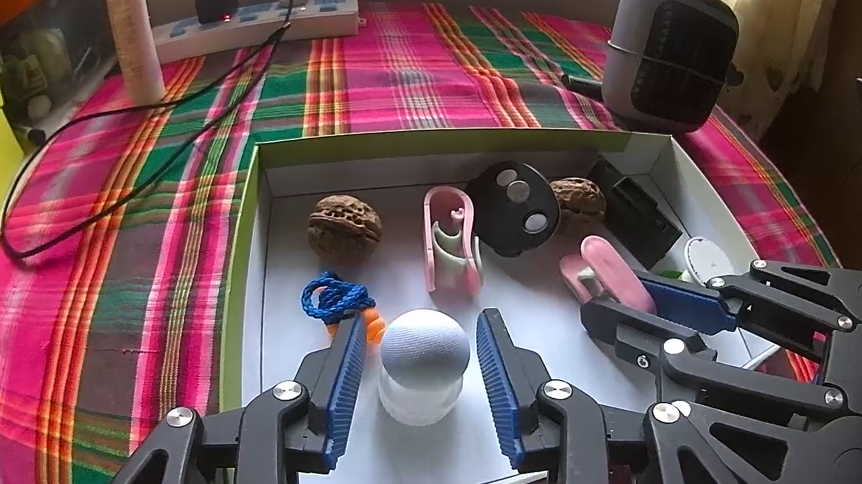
distance camera the white ball at pixel [425, 349]
In metres, please.
Answer: ~0.097 m.
Tell me how wide the white ball at pixel [425, 349] is. In metres, please.
Answer: ~0.025 m.
